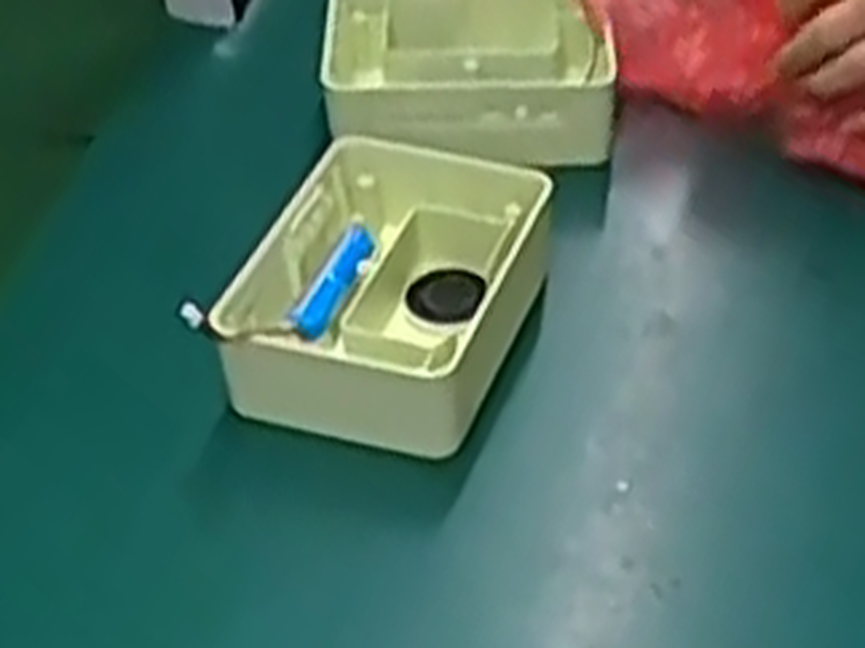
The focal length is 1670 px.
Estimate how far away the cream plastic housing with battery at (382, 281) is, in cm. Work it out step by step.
Edges: (182, 305), (498, 376)
Real size ≈ 14.2 cm
Size in pixels = √((498 - 182)² + (376 - 305)²) = 324 px
Depth = focal length × real size / size in pixels = 1670 × 14.2 / 324 = 73.2 cm
